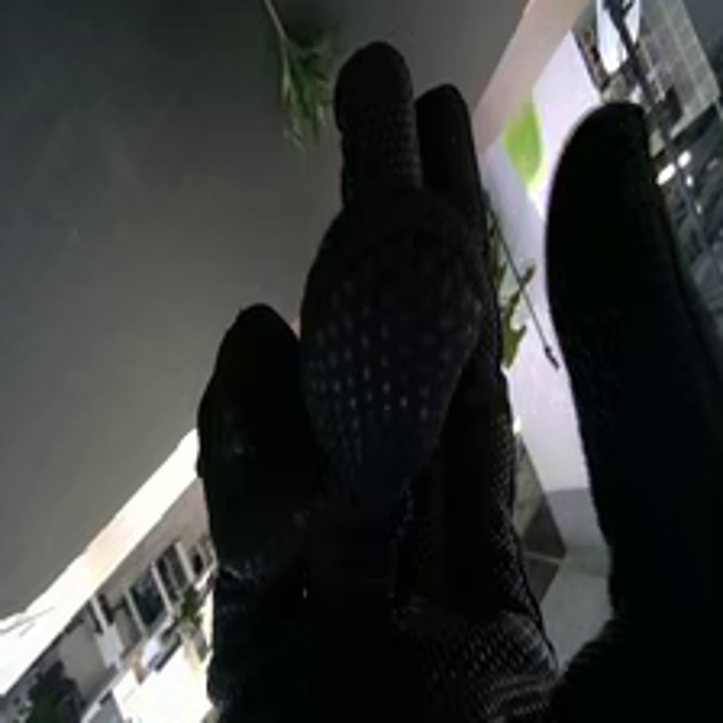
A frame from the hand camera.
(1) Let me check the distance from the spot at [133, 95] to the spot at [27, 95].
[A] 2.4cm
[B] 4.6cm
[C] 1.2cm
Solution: A
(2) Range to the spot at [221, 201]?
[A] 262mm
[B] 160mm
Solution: B
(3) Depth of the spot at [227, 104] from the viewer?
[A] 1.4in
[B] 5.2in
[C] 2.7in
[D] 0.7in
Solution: B
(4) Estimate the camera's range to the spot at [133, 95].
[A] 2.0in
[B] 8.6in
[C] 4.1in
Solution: C
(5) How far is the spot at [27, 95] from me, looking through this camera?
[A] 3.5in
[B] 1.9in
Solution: A
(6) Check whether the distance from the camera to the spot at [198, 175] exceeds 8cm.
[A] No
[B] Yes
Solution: B
